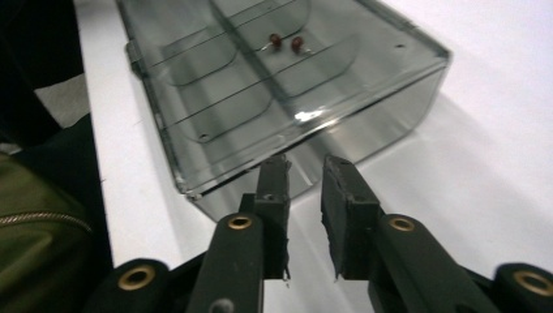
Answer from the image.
Prompt: How far does the camera sit from pixel (151, 200)? Reply in plain English.
Response: Pixel (151, 200) lies at roughly 0.163 m from the camera.

Prompt: Estimate the camera's range to pixel (343, 68). Reply in plain English.
Response: From the viewpoint of this photo, pixel (343, 68) is 0.187 m away.

Prompt: Depth of pixel (466, 164) from the viewer? Reply in plain English.
Response: Along the camera's viewing axis, pixel (466, 164) is 0.141 m out.

Prompt: is pixel (253, 185) nearer to camera compared to pixel (385, 46)
Response: yep

Prompt: Which is closer: pixel (440, 86), pixel (287, 51)? Reply in plain English.
Response: Comparing pixel (440, 86) and pixel (287, 51), the smaller distance from the camera belongs to pixel (440, 86).

